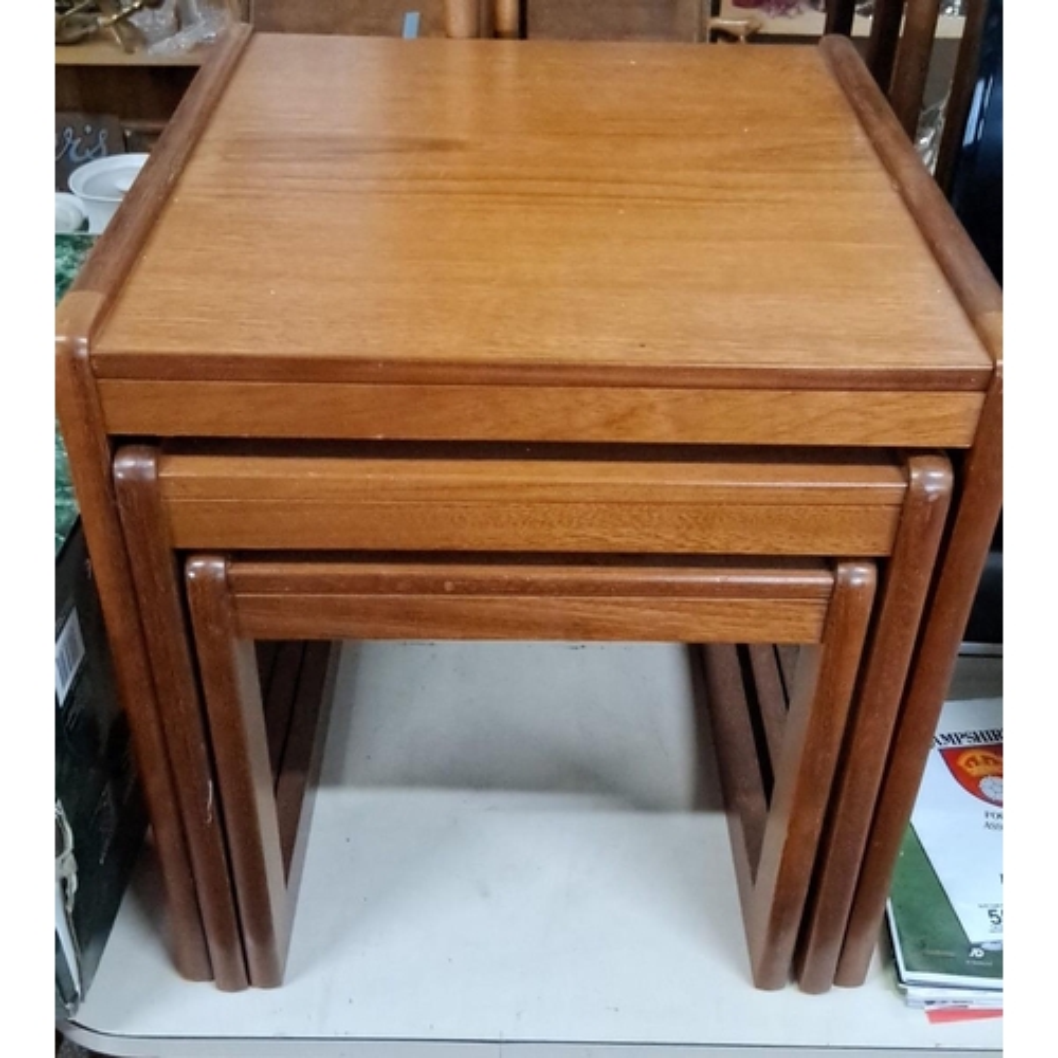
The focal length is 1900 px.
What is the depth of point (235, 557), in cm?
99.1
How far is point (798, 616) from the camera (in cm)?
100.1
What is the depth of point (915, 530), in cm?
95.8
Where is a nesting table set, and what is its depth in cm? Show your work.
Pixel: (532, 432)
Endpoints: (58, 407), (997, 466)
Size in the image = √((997 - 58)² + (466 - 407)²) = 941 px
True size ≈ 49.0 cm
Depth = focal length × true size / size in the image = 1900 × 49.0 / 941 = 98.9 cm
